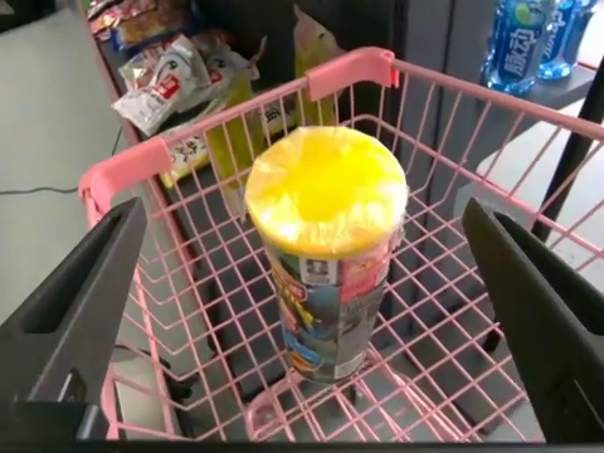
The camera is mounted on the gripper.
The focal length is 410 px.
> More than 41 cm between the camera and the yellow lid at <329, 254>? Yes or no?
No
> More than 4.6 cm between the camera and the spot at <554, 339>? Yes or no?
Yes
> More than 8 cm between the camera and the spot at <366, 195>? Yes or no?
Yes
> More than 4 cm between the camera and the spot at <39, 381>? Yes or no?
Yes
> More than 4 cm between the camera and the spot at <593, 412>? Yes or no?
Yes
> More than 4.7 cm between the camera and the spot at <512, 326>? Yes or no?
Yes
